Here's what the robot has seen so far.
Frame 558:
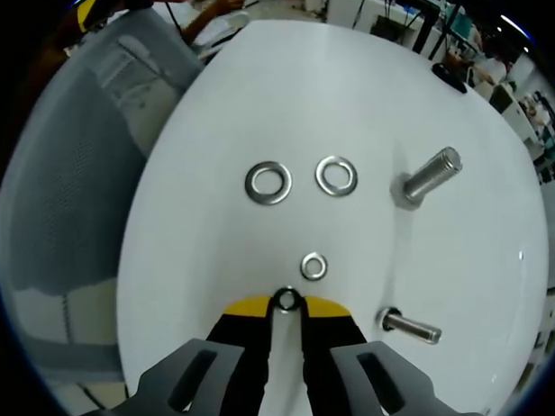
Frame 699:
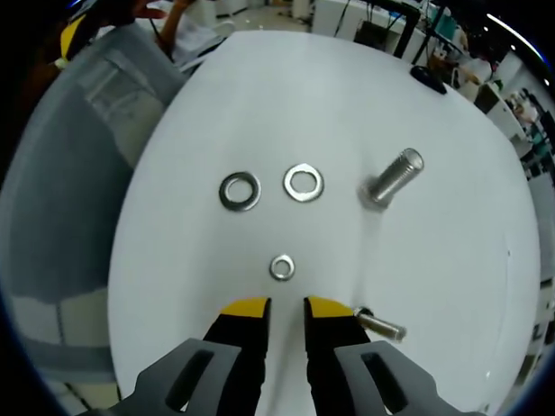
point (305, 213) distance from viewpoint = 15.3 cm.
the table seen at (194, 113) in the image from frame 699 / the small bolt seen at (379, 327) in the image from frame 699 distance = 26.8 cm.
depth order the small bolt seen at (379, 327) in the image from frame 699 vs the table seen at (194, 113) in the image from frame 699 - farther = The table.
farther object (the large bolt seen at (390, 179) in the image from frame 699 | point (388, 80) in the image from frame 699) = Point (388, 80) in the image from frame 699.
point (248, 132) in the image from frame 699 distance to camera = 18.1 cm.
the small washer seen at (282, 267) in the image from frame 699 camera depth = 13.8 cm.
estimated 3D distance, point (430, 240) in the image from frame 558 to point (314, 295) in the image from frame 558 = 11.4 cm.
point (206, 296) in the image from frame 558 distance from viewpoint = 12.1 cm.
